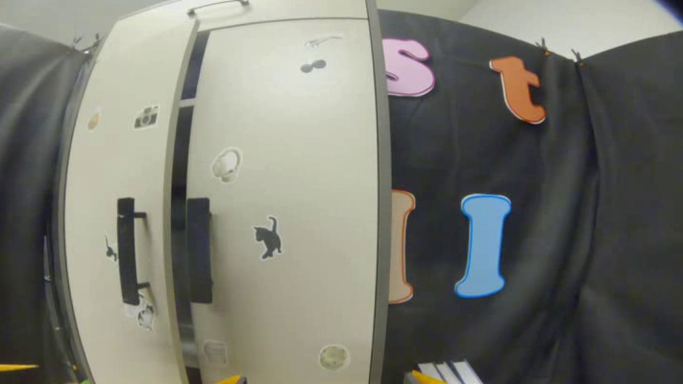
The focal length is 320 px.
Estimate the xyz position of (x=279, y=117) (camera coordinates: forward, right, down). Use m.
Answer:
(0.406, -0.082, -0.118)

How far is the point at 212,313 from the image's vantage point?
1.213 feet

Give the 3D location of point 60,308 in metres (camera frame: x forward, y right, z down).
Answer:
(0.506, -0.745, 0.297)

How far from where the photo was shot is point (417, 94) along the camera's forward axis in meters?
0.802

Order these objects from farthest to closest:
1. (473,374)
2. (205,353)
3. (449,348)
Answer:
1. (449,348)
2. (473,374)
3. (205,353)

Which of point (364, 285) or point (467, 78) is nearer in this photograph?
point (364, 285)

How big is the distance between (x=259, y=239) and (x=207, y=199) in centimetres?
9.5

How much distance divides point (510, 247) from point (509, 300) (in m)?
0.172

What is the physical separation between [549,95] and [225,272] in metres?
1.057

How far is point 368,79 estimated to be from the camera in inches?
16.34

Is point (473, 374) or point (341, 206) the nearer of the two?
point (341, 206)

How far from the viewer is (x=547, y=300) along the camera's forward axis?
2.335 ft

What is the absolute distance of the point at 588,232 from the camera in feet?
2.313

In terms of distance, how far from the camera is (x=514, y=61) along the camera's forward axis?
822 mm

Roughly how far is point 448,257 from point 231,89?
0.656 meters

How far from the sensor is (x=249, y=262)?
1.240 ft

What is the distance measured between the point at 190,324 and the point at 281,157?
11.85 inches

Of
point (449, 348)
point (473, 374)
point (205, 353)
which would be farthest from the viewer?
point (449, 348)

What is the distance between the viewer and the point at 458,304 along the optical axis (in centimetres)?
73.4

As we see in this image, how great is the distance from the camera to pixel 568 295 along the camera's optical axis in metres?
0.700

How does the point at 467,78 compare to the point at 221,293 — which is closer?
the point at 221,293

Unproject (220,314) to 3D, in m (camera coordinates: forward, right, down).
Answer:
(0.369, -0.168, 0.186)

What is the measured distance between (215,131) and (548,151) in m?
0.869
